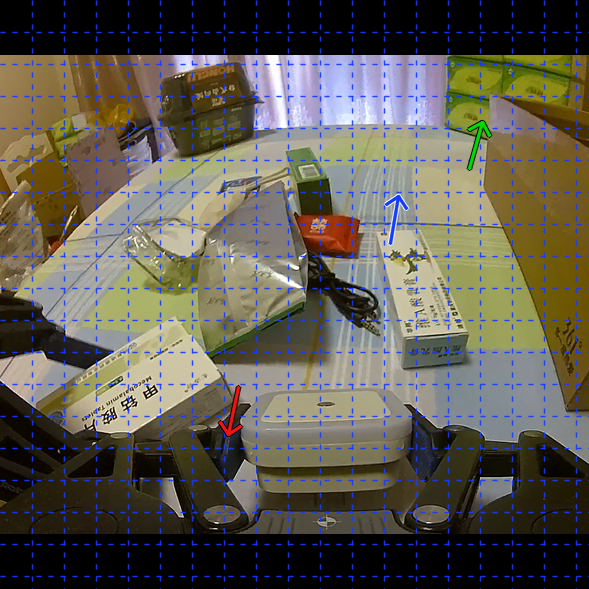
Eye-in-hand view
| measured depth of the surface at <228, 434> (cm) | 10 |
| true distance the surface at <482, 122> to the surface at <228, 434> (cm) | 71 |
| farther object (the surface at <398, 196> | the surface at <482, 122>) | surface at <482, 122> |
